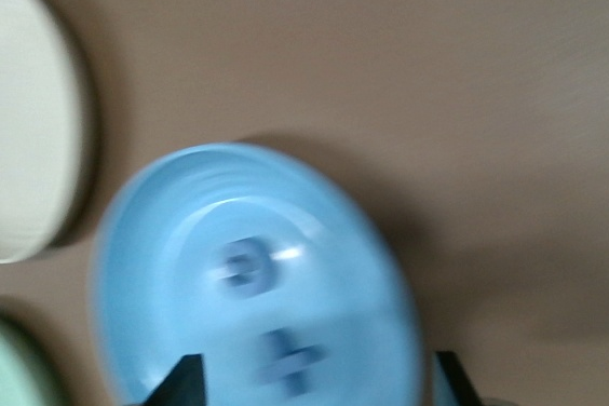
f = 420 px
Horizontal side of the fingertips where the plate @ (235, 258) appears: left
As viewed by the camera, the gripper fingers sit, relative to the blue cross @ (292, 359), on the right.
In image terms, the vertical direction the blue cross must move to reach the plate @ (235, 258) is up.
